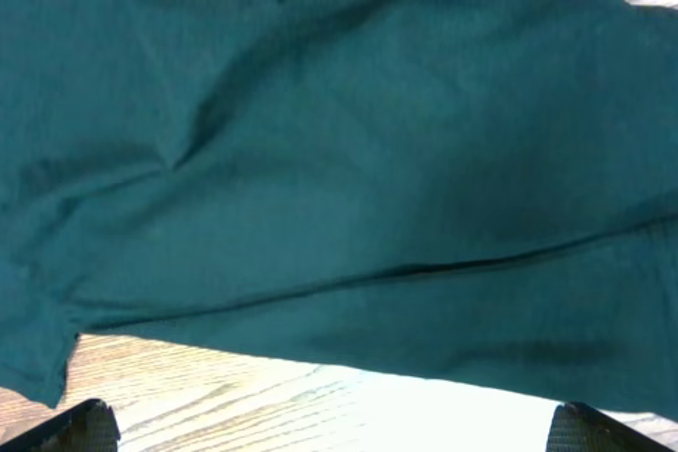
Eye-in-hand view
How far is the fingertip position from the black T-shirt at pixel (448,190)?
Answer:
I'd put it at 0.180 metres.
